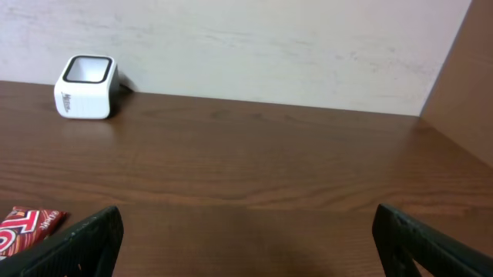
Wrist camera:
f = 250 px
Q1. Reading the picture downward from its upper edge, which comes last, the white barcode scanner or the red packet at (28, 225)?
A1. The red packet

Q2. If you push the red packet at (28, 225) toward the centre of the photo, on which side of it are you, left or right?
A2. Left

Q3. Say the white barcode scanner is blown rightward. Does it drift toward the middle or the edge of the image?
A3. The middle

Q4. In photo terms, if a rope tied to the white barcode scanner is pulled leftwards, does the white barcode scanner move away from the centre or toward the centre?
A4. Away from the centre

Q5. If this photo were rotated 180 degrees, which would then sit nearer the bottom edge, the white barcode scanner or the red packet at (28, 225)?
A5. The white barcode scanner

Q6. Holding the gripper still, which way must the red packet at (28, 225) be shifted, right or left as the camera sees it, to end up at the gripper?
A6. Right

